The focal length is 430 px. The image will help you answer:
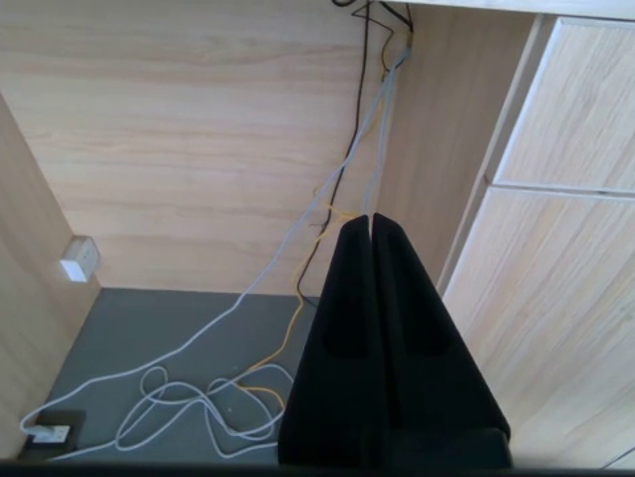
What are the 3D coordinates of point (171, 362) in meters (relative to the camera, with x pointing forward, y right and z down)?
(1.083, -0.353, 0.302)

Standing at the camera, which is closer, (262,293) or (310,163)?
(310,163)

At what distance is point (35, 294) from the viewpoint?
962 millimetres

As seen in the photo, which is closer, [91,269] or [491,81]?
[491,81]

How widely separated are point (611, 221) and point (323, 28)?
52.0 cm

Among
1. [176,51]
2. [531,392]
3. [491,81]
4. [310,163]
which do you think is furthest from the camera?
[310,163]

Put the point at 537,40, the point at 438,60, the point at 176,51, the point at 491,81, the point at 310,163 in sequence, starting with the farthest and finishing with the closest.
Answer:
1. the point at 310,163
2. the point at 176,51
3. the point at 438,60
4. the point at 491,81
5. the point at 537,40

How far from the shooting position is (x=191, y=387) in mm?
1043

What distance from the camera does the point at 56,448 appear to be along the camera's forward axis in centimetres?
96.5

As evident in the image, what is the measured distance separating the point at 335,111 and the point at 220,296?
0.62 metres

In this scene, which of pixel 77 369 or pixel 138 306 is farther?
pixel 138 306

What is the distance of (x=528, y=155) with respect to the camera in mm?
334

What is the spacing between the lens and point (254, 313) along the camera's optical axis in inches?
46.02

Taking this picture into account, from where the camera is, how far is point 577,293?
45.5cm

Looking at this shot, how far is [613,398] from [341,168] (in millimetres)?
598

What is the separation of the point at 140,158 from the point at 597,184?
82.0 centimetres

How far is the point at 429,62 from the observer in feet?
1.79

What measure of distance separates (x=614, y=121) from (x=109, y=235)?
1.05 metres

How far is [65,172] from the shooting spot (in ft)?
3.12

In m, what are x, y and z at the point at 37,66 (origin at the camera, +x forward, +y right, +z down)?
(0.797, -0.486, -0.298)

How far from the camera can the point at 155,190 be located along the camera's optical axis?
0.97m

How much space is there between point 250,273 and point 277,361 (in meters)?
0.23

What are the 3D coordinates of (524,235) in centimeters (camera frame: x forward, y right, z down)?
(39.5, 19.1, -0.2)
